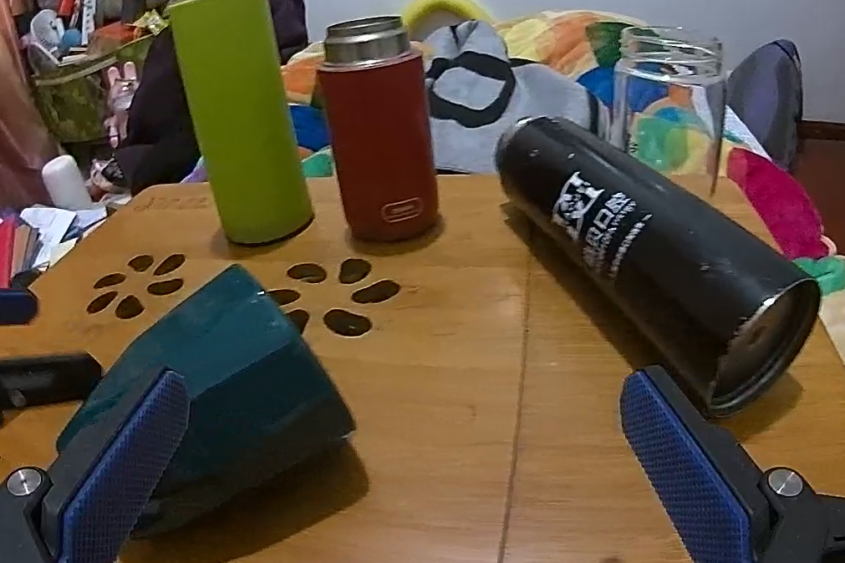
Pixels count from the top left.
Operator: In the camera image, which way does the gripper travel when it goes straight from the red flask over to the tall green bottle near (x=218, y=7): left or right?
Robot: left
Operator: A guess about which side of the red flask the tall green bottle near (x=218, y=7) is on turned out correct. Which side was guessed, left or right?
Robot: left
